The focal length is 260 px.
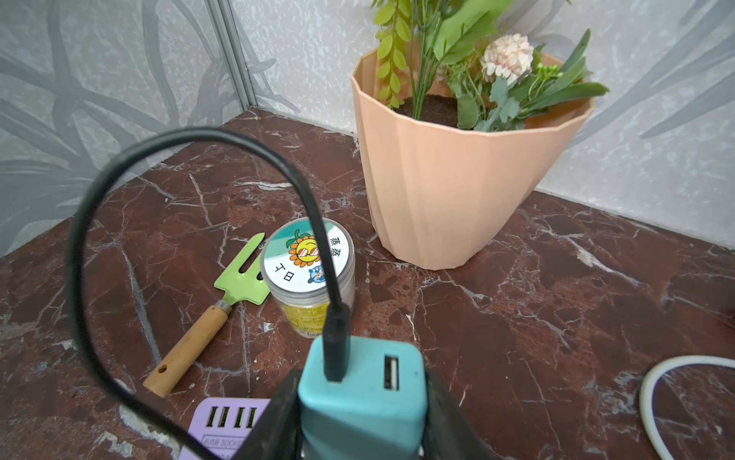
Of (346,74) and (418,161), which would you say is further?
(346,74)

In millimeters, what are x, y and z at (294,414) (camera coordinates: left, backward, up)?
(20, -79, -52)

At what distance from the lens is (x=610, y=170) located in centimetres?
37.6

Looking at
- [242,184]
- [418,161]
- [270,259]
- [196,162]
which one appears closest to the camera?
[418,161]

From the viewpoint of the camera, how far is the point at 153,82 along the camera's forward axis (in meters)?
0.476

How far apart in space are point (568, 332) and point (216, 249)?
1.387 feet

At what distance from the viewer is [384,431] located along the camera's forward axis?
7.5cm

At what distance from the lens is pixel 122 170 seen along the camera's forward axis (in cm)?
6.9

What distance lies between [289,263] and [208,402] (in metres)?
0.121

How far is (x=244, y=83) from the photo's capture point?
60.1cm

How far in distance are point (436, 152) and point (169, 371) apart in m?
0.281

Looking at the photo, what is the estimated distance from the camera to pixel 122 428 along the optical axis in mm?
223

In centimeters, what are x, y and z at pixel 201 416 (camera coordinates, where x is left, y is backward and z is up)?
(12.3, -20.3, -13.5)

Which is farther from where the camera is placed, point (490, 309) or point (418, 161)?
point (490, 309)

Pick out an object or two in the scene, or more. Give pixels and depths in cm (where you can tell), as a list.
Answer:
- small teal cube charger (362,398): 7.6 cm
- thin black cable (199,135)

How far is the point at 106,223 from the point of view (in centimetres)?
37.8

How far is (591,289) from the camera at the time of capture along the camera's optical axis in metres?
0.300

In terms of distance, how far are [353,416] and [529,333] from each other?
26.9 cm
